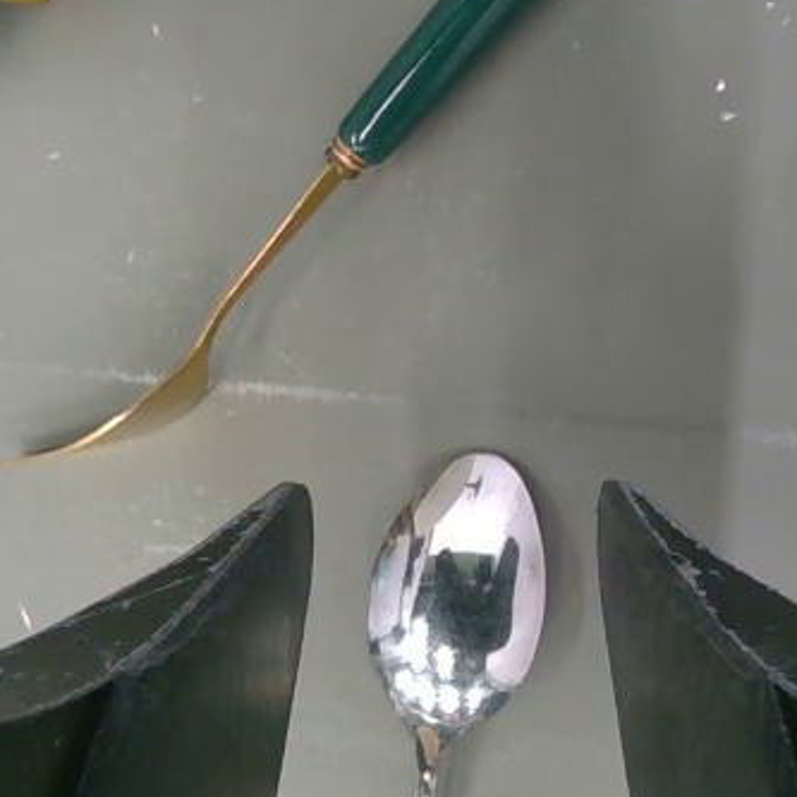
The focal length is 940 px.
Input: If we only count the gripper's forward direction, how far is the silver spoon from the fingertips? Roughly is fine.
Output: 6 millimeters.
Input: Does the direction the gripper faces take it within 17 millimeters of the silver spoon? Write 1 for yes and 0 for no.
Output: 0
